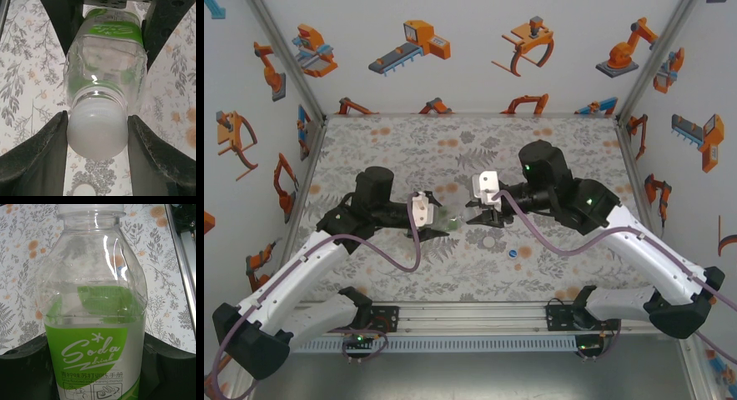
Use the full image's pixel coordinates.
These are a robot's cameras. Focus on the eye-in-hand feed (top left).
Range to the white cap at pixel x=97, y=122 (inches)? 5.5 inches
For this image, determine the depth of the point at x=89, y=48. I need it in inches. 7.3 inches
Determine the distance from the white cap at pixel x=97, y=122 to the point at x=89, y=48. I need it in inches. 2.6 inches
Taking the point at x=148, y=168 as the reference, how far behind it is the point at x=189, y=151 in depth (inches)? 17.1 inches
Estimate the real-world distance between the point at x=148, y=168 and the point at x=175, y=64. I need it in inches. 19.6 inches
depth of the point at x=25, y=114
I need it in inches. 17.9 inches
Let me know the depth of the point at x=181, y=130. I need it in inches. 20.5 inches
depth from camera for the point at x=56, y=151
I need it in inches. 4.3 inches
